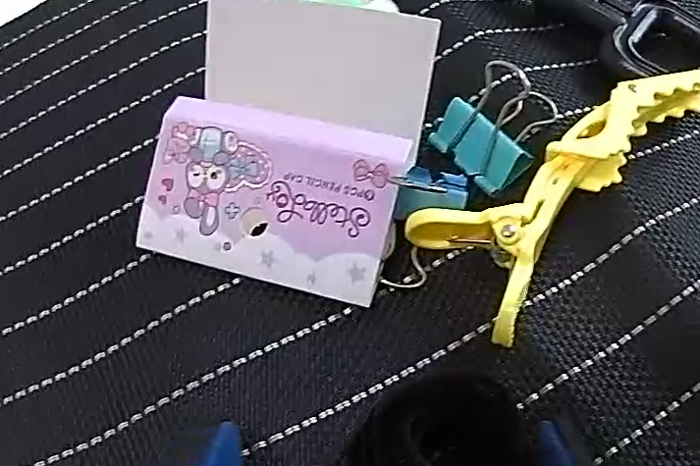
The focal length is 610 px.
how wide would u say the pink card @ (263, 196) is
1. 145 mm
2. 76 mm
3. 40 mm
3.
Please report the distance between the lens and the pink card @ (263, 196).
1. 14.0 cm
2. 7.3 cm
1.
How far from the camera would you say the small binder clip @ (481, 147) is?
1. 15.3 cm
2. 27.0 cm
1.
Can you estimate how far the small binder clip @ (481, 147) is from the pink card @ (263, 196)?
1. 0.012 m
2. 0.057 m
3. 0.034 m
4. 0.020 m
2.
